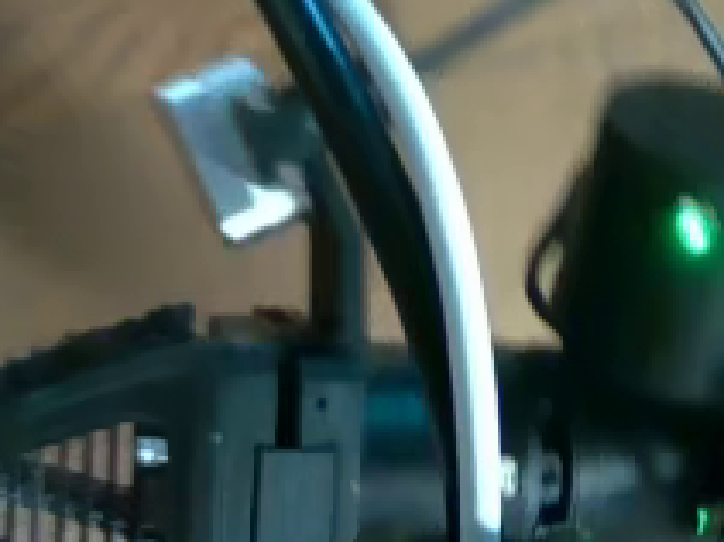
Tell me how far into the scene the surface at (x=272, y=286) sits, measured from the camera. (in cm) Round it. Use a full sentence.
The estimated depth of the surface at (x=272, y=286) from the camera is 67 cm.
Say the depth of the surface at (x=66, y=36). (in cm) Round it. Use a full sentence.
In this image, the depth of the surface at (x=66, y=36) is roughly 55 cm.
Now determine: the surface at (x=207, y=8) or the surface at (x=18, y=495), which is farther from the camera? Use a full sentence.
From the camera's viewpoint, the farther of the surface at (x=207, y=8) and the surface at (x=18, y=495) is the surface at (x=207, y=8).
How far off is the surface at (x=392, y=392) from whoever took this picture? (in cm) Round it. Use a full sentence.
In this image, the depth of the surface at (x=392, y=392) is roughly 24 cm.
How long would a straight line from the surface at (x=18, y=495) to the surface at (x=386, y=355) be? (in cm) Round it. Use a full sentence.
The direct distance between the surface at (x=18, y=495) and the surface at (x=386, y=355) works out to 8 cm.
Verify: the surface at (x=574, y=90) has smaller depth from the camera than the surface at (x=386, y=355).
No.
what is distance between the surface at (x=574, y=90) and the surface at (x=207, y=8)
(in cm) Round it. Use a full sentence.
Between the surface at (x=574, y=90) and the surface at (x=207, y=8), the distance is 34 cm.
